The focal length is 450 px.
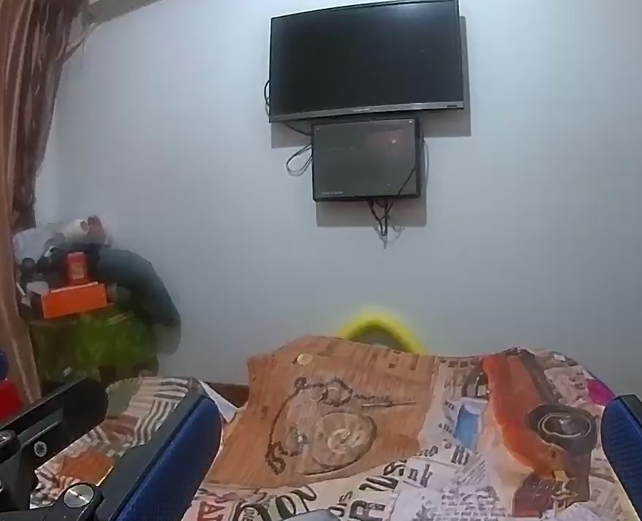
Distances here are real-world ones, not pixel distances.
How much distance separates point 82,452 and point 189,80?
1538 mm

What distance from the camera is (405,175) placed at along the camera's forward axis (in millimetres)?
1541

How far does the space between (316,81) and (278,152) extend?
317mm

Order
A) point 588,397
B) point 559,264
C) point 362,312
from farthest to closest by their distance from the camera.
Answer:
point 362,312
point 559,264
point 588,397

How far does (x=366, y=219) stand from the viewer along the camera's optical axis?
167.6cm

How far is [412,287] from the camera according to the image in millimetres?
1659

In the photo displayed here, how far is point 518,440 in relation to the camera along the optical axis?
0.73 meters

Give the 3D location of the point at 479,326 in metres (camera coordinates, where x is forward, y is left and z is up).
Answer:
(1.603, -0.587, -0.250)

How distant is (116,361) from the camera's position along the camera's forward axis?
1722 millimetres

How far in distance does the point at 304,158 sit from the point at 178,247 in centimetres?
69.1

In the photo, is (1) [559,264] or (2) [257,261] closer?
(1) [559,264]

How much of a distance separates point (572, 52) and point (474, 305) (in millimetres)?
1047

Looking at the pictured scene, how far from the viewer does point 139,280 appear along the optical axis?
1.78 meters

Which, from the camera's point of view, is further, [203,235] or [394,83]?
[203,235]

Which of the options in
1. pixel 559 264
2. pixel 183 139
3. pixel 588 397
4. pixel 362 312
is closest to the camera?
pixel 588 397

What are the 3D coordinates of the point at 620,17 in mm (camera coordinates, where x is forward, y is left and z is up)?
(1274, -1099, 969)

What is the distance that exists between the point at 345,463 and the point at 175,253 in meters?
1.44

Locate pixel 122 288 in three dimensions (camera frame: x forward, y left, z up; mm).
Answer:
(1754, 833, -108)

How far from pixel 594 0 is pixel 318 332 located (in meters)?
1.74

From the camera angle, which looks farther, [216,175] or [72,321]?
[216,175]

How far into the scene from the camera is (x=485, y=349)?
160.8 cm

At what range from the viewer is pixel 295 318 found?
1.81 metres

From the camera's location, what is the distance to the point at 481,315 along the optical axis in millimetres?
1595
